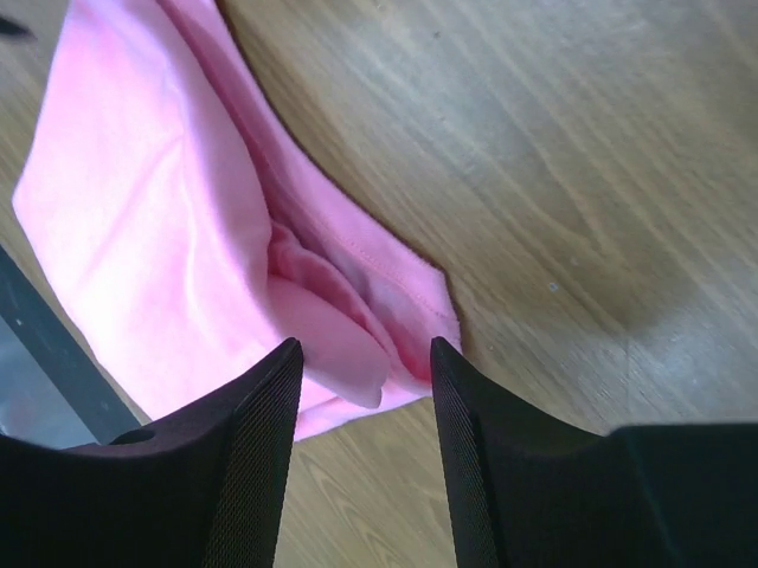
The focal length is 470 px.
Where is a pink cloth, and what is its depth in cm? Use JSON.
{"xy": [193, 243], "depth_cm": 18.2}
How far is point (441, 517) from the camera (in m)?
0.224
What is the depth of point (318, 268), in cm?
18.6
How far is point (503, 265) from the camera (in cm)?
15.3
